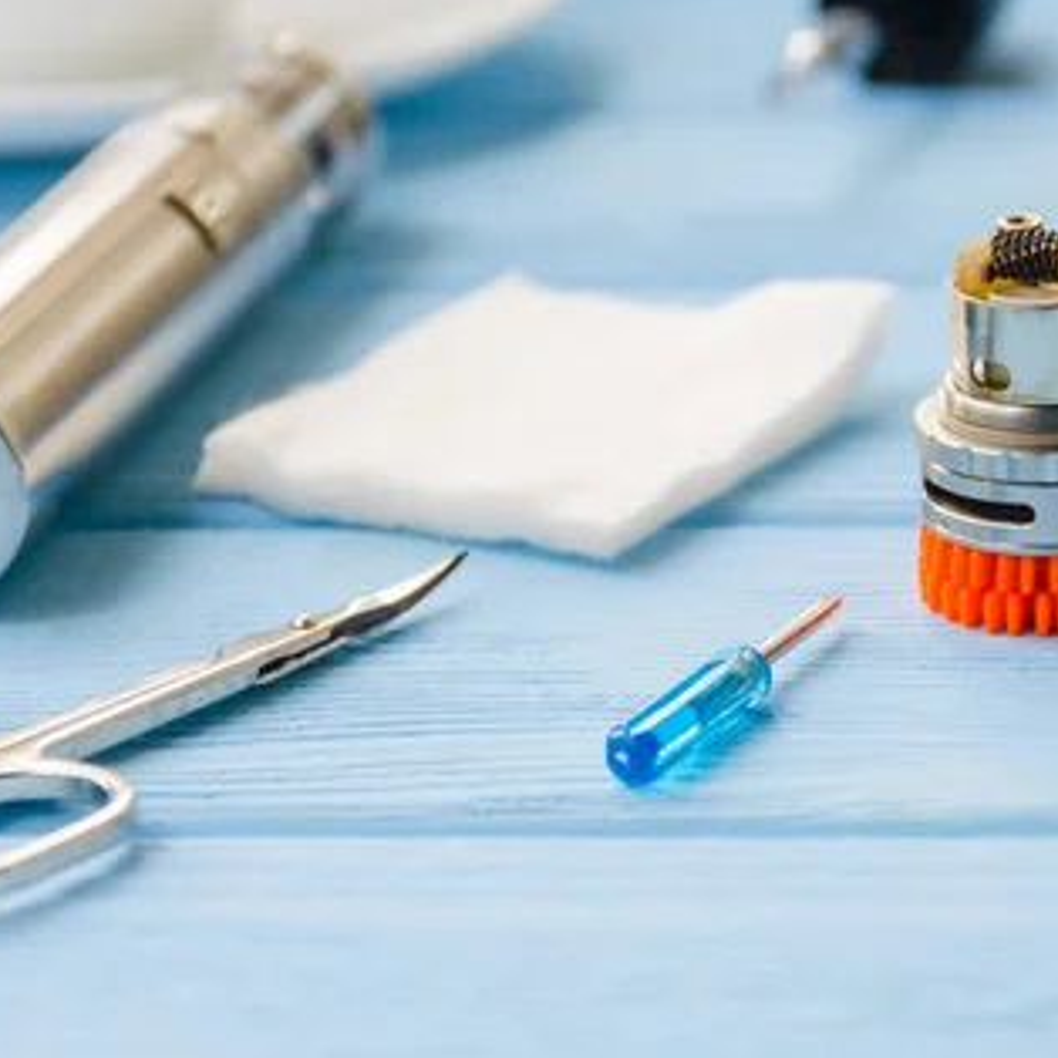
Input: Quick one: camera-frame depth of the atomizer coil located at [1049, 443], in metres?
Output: 0.409 m.
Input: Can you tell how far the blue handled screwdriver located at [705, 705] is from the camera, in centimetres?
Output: 39.3 cm.
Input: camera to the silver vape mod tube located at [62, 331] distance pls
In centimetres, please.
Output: 44.5 cm.
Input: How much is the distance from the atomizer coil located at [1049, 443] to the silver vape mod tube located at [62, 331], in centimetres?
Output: 10.2 cm.
